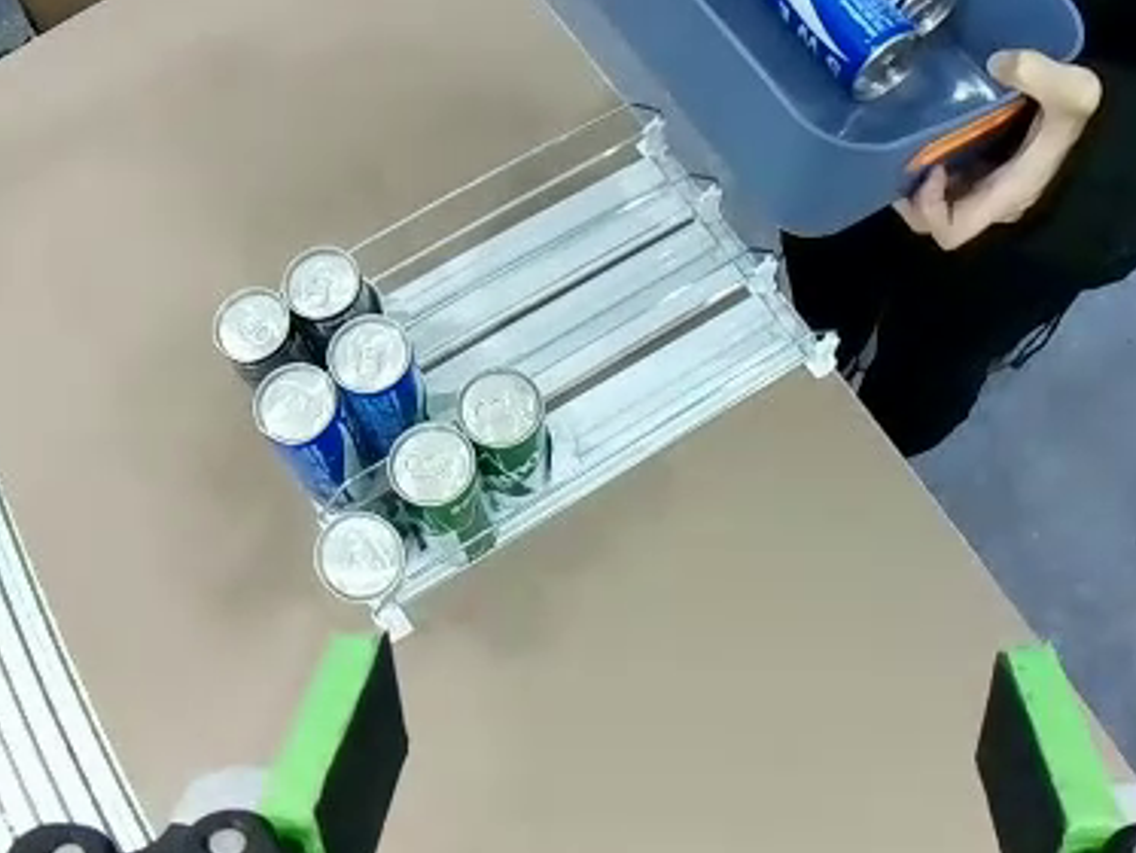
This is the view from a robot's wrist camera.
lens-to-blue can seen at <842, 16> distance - 0.575 m
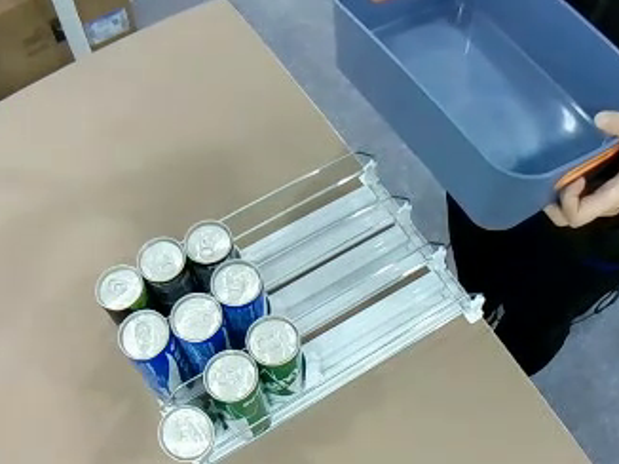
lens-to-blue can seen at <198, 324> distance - 0.641 m
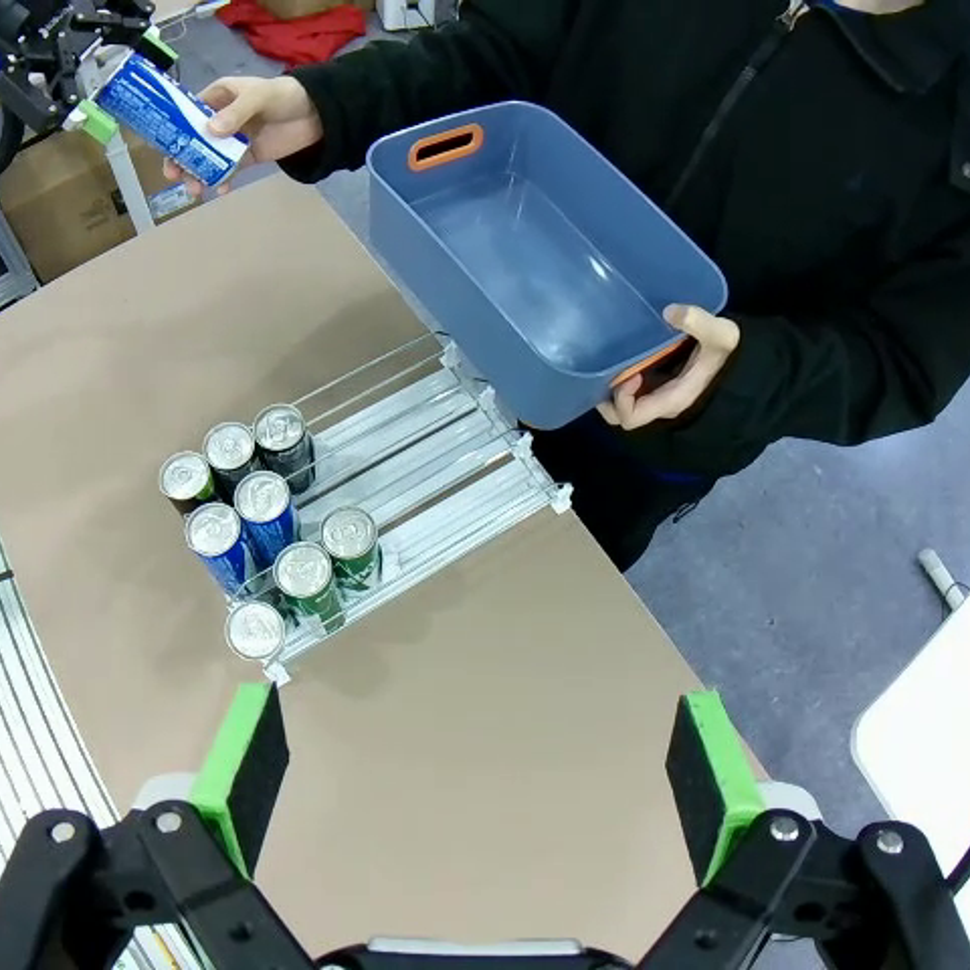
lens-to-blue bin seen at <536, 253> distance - 0.646 m
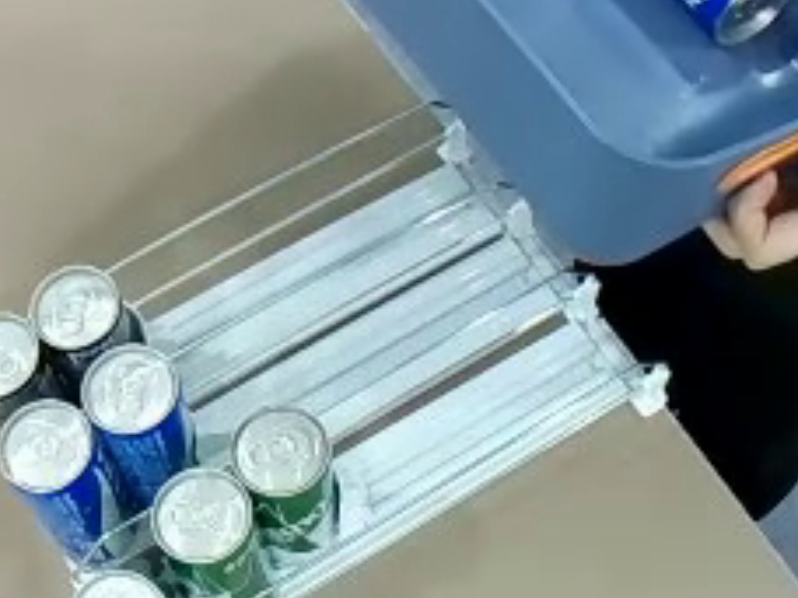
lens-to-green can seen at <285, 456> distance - 0.638 m
